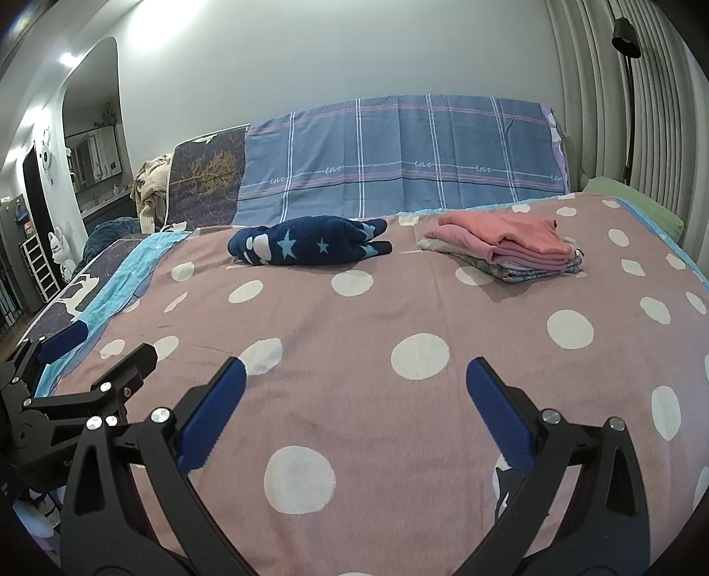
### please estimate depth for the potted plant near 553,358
I can't spot any potted plant.

### Estimate the distance between the camera and point 177,225.
109.0cm

### is point 411,397 more distant from the lens than point 335,504
yes

### Locate a mauve polka-dot bedspread and estimate the distance from the camera (cm).
355,319, 36.6cm

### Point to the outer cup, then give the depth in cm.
I don't see any outer cup in this image.

